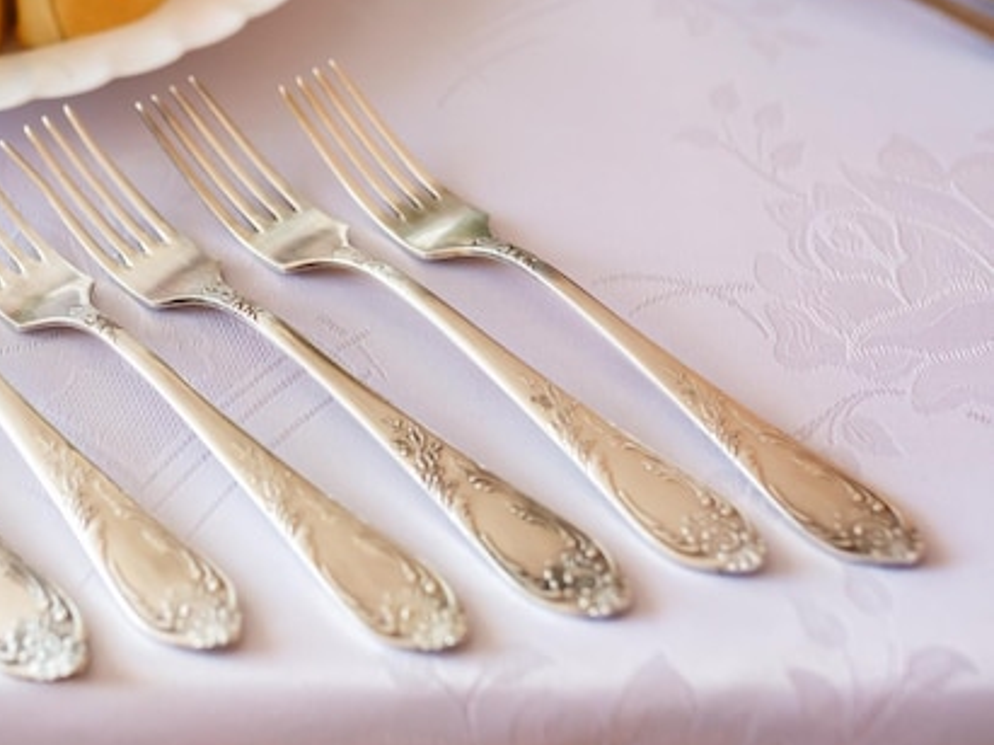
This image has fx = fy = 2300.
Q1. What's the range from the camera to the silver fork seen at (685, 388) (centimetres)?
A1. Around 52 cm.

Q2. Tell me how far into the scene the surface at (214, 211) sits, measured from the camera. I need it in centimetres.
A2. Its depth is about 58 cm.

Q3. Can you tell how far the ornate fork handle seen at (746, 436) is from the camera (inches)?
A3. The ornate fork handle seen at (746, 436) sits about 20 in away.

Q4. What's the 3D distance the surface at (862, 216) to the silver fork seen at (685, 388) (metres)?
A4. About 0.09 m.

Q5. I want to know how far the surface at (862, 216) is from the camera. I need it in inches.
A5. Approximately 23 in.

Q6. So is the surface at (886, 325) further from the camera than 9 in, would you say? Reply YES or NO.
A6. YES

